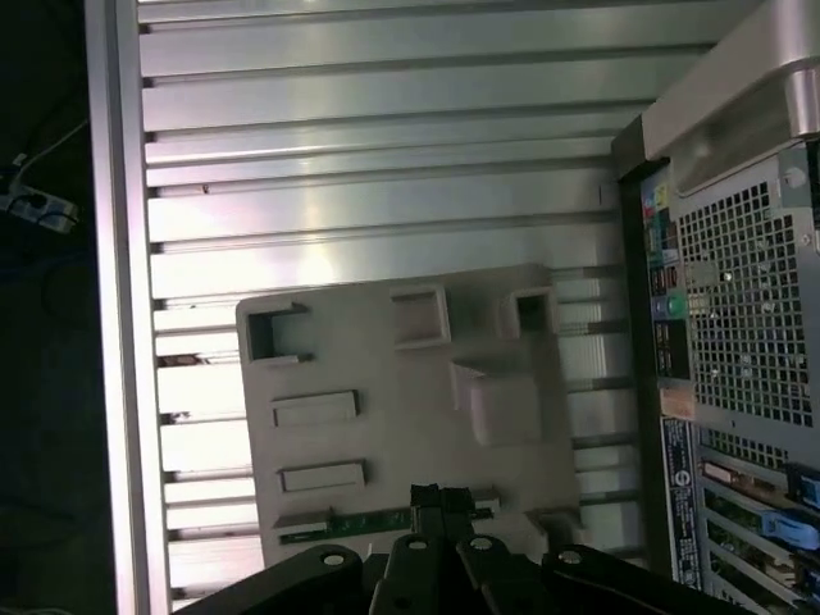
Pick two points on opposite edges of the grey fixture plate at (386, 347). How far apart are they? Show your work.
Actual span ≈ 21.7 cm
Edges: (250, 442), (568, 407)
Apparent span = √((568 - 250)² + (442 - 407)²) = 320 px
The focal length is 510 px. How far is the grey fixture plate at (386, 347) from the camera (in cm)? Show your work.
Distance = focal length · actual span / apparent span = 510 · 21.7 / 320 = 34.6 cm
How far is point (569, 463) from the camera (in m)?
0.346
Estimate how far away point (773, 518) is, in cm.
25.4
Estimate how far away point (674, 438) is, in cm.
33.5
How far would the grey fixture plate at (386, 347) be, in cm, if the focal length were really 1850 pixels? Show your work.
Distance = focal length · actual span / apparent span = 1850 · 21.7 / 320 = 125.5 cm
